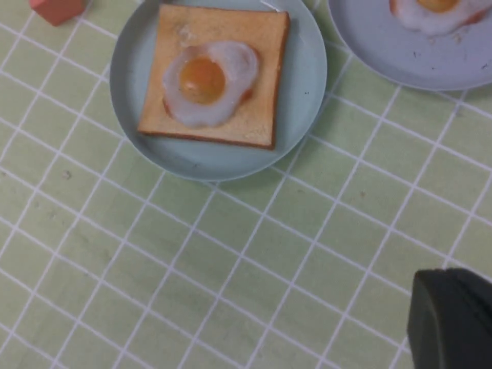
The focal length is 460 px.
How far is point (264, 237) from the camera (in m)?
0.389
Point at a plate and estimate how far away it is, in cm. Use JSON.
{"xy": [462, 60], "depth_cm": 38.1}
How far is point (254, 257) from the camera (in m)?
0.388
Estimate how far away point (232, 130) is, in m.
0.385
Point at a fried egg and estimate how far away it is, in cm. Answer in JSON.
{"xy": [211, 73], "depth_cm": 38.6}
